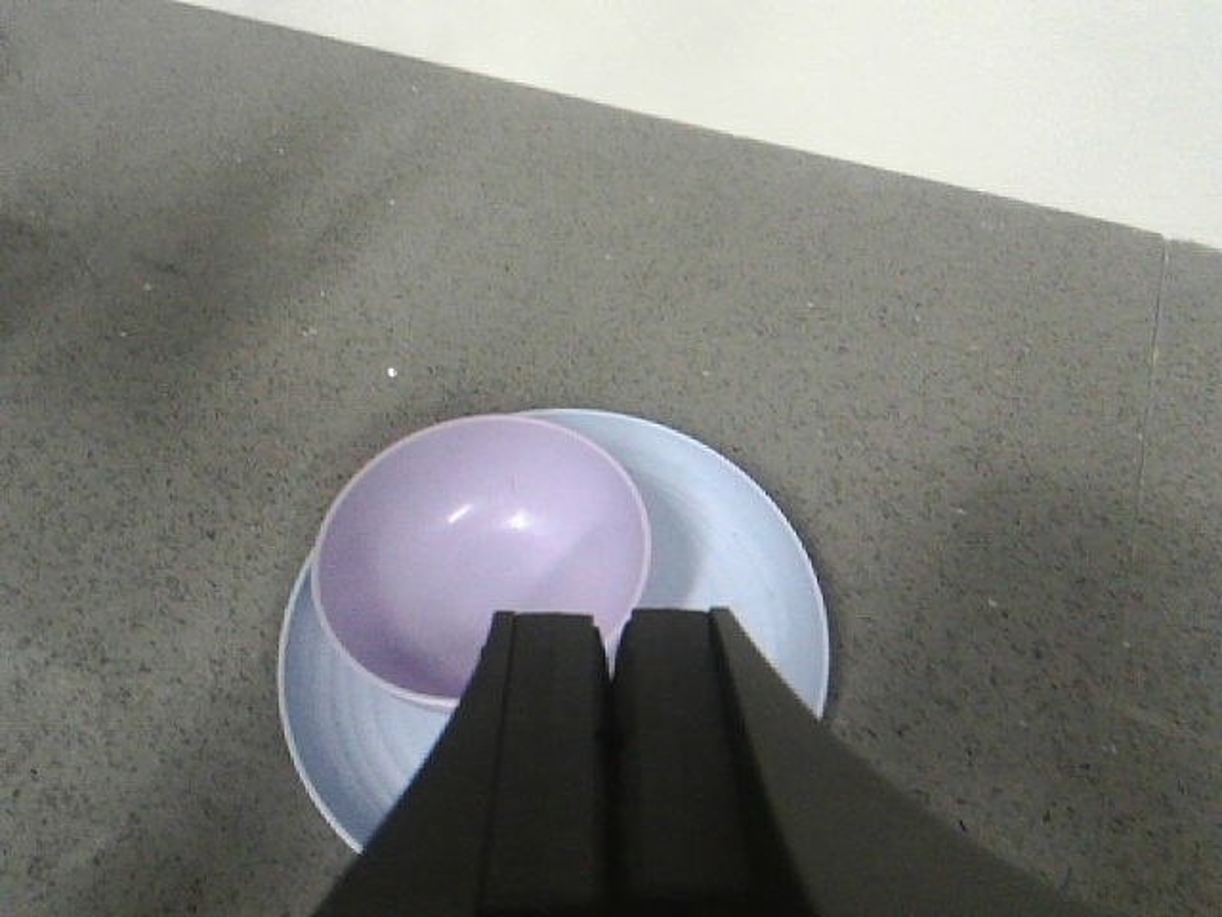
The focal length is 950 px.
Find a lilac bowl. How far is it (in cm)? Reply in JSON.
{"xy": [485, 514], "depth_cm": 42.5}
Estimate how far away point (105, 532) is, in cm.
44.4
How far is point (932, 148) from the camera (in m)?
0.592
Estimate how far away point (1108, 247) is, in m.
0.567
